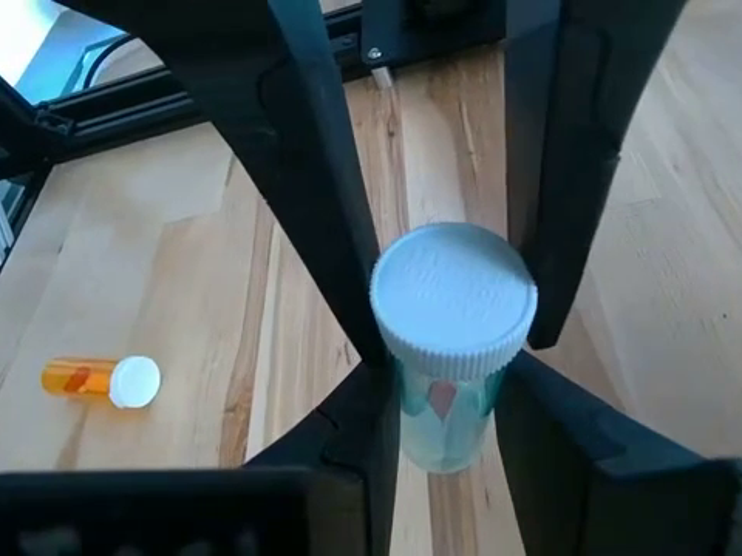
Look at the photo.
**The white cap at pixel x=455, y=295 less wide than 40 mm? Reply YES or NO.**
YES

**In this picture, how far from the camera is the white cap at pixel x=455, y=295? I need it in millimetres. Leave out the unit.**
79

